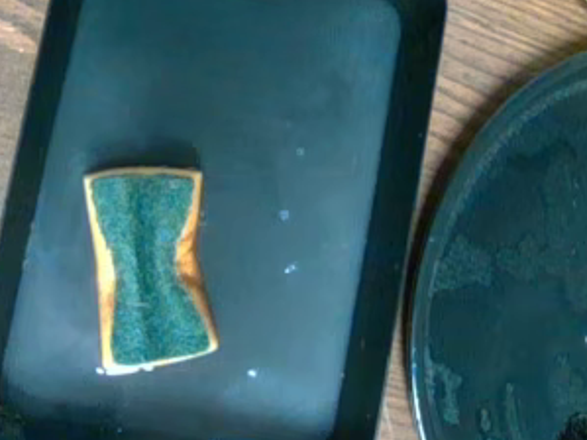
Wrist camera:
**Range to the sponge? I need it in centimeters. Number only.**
29.4

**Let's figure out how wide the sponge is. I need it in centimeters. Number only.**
4.6

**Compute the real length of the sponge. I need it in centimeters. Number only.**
9.1

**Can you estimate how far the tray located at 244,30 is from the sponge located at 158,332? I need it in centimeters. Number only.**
16.2

